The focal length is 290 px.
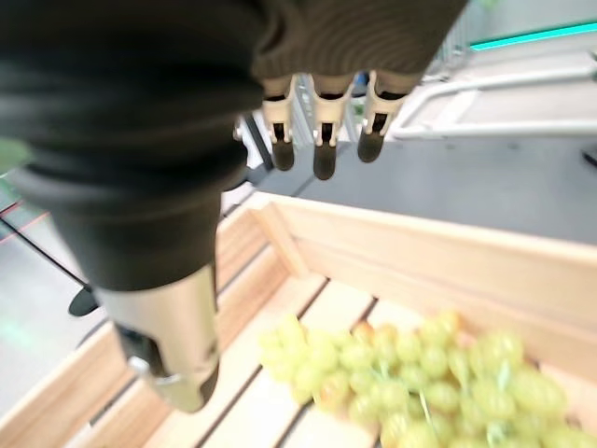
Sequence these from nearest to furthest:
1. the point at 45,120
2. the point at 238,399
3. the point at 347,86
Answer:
1. the point at 45,120
2. the point at 347,86
3. the point at 238,399

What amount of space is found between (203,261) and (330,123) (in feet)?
0.346

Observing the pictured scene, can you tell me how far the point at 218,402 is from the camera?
0.283 m

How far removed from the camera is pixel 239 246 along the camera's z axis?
1.110 ft

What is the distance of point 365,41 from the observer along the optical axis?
0.207 feet

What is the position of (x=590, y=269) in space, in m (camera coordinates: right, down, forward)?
(0.139, 0.014, 0.133)

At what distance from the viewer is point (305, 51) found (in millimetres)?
63

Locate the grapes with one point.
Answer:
[409,364]

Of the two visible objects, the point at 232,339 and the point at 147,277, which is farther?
the point at 232,339

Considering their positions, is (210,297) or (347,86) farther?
(347,86)

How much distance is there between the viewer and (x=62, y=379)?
0.244 metres

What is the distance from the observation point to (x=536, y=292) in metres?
0.160

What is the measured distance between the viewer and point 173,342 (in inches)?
3.00

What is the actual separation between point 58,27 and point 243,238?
12.02 inches

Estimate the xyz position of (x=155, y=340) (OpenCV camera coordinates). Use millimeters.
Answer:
(-33, 26, 75)

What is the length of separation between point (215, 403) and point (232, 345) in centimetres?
6.1

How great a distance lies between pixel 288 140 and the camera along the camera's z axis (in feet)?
0.526

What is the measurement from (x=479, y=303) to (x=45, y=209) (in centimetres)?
23.3
